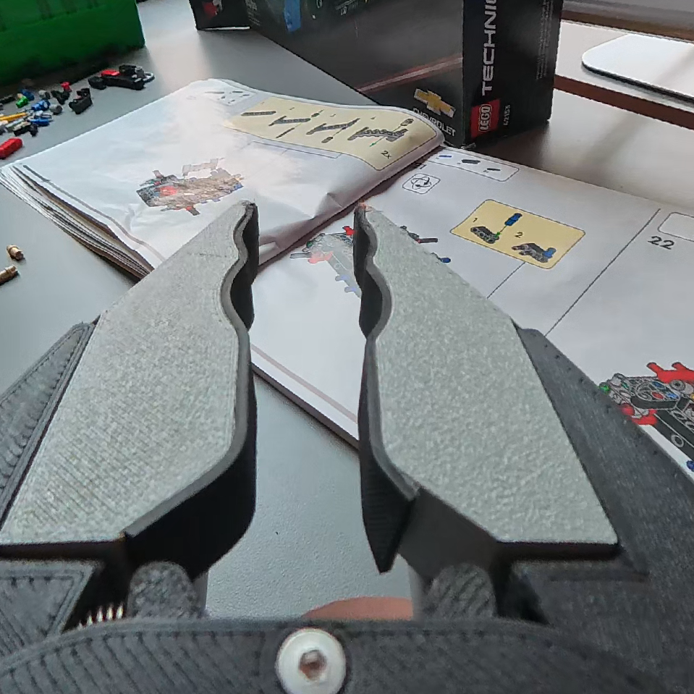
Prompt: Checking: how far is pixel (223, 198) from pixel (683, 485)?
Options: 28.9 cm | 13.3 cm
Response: 28.9 cm

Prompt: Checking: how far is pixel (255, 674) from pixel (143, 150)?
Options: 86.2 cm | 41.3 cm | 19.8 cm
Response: 41.3 cm

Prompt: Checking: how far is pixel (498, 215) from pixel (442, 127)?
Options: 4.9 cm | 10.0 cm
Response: 10.0 cm

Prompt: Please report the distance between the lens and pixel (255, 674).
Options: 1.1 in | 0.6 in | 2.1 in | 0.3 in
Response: 2.1 in

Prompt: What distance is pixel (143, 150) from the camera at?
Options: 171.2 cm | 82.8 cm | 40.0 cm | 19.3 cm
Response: 40.0 cm

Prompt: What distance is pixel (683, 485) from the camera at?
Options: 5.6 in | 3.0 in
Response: 3.0 in

